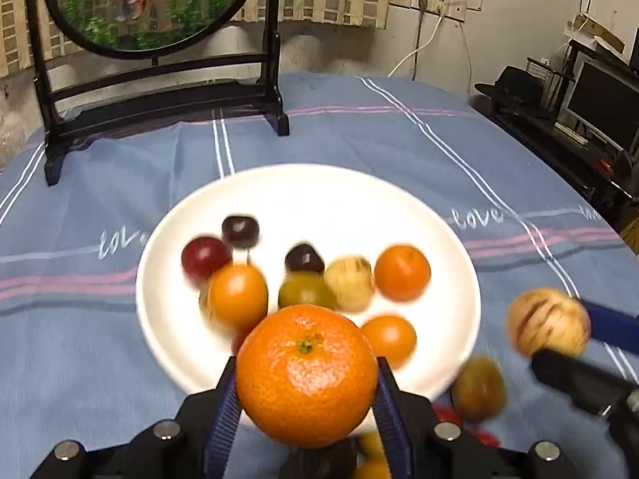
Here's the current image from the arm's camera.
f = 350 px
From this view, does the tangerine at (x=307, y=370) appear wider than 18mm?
Yes
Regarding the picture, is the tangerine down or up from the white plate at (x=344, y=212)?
down
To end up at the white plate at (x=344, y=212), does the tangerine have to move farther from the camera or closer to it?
farther
